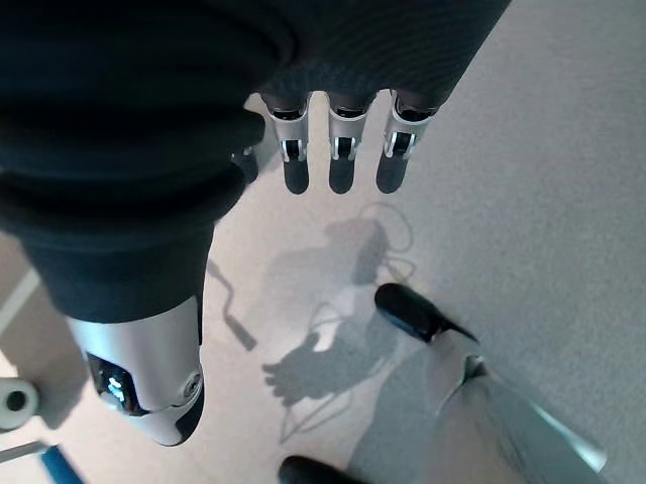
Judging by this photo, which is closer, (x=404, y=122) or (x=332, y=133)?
(x=404, y=122)

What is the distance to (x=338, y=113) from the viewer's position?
5.93 inches

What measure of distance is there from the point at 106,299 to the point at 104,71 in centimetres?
5.0

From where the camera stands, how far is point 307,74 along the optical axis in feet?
0.259

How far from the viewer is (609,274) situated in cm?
51.3

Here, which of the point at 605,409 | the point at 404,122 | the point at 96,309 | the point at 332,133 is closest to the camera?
the point at 96,309

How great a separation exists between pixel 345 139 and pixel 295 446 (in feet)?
1.957

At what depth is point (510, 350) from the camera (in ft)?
1.769

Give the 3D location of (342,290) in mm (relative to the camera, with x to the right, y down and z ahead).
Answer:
(66, 63, 599)

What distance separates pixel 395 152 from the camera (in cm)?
16.0

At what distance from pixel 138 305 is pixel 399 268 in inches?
21.29

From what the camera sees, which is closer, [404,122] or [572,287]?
[404,122]

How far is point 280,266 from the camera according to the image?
618 millimetres

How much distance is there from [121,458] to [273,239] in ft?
1.836

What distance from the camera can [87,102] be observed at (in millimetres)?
48

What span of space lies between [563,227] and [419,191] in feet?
0.787

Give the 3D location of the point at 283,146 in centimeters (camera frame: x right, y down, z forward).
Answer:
(-1.3, -5.8, 16.7)

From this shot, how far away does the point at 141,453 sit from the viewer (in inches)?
25.87

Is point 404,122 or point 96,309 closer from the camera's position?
point 96,309

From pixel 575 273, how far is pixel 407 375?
32.6cm

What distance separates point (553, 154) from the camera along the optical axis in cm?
53.8

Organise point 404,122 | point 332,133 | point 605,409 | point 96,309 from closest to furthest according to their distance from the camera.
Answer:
1. point 96,309
2. point 404,122
3. point 332,133
4. point 605,409

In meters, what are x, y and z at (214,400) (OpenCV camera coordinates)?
(-0.183, 0.282, 0.627)
